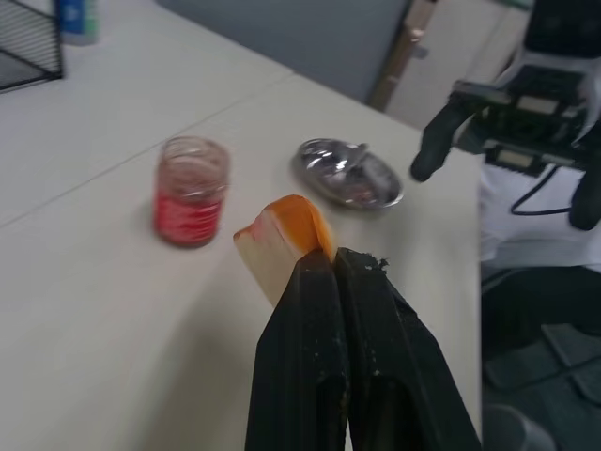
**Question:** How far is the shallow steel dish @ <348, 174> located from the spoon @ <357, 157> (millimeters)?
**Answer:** 29

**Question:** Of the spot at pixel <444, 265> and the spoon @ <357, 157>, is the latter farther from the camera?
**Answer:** Yes

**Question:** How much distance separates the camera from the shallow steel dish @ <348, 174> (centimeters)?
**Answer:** 48.5

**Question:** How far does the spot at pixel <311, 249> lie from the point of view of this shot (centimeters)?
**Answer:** 9.2

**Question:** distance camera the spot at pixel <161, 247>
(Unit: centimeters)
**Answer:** 30.8

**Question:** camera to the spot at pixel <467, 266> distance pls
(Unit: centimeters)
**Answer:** 43.5

